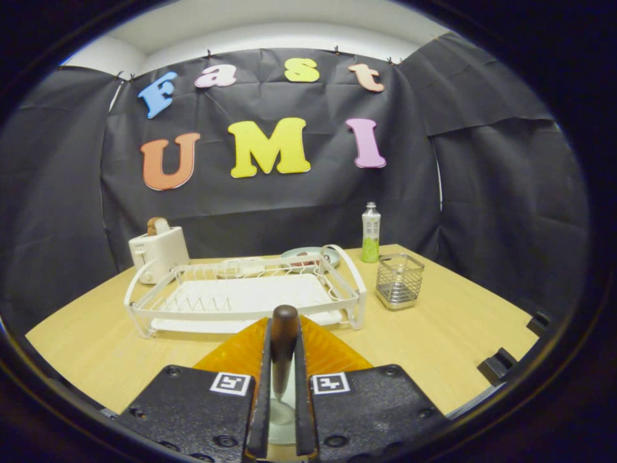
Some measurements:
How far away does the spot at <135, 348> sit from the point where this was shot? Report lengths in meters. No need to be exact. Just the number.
0.19
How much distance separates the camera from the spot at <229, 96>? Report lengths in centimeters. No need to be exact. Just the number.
72
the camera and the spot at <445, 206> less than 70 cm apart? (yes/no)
no
